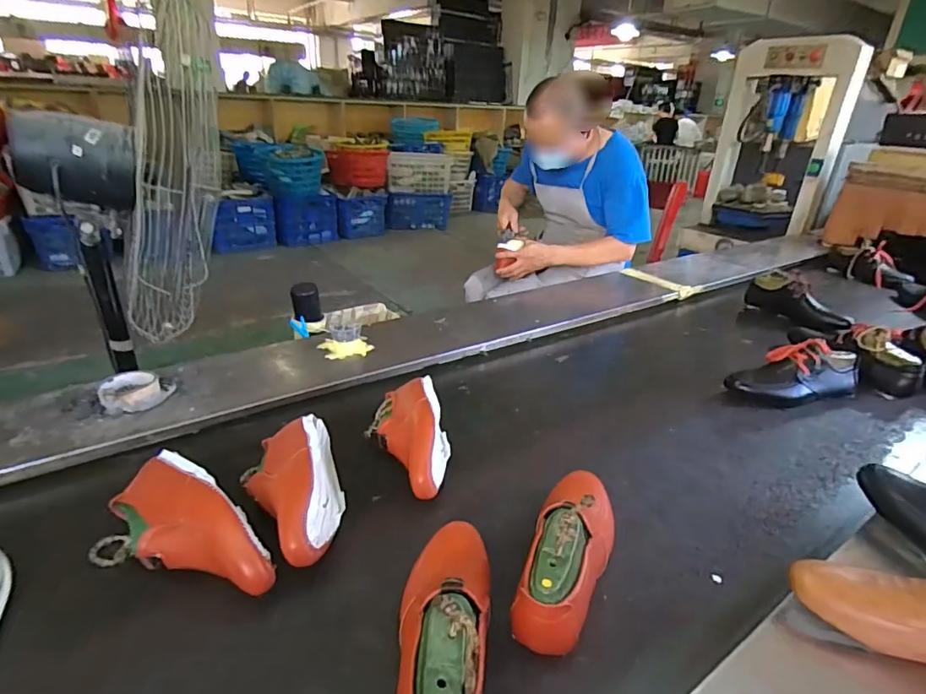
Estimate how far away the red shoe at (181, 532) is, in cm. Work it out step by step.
Edge pixels: (90, 549), (274, 584)
Physical size across the line of sight ≈ 20.9 cm
Size in pixels = √((274 - 90)² + (584 - 549)²) = 187 px
Focal length ≈ 510 px
Depth = focal length × physical size / size in pixels = 510 × 20.9 / 187 = 57.0 cm
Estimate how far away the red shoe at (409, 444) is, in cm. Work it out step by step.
Edge pixels: (377, 407), (441, 485)
Physical size across the line of sight ≈ 15.3 cm
Size in pixels = √((441 - 377)² + (485 - 407)²) = 101 px
Depth = focal length × physical size / size in pixels = 510 × 15.3 / 101 = 77.3 cm
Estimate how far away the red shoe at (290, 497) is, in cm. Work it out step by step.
Edge pixels: (263, 440), (327, 550)
Physical size across the line of sight ≈ 16.3 cm
Size in pixels = √((327 - 263)² + (550 - 440)²) = 127 px
Depth = focal length × physical size / size in pixels = 510 × 16.3 / 127 = 65.5 cm
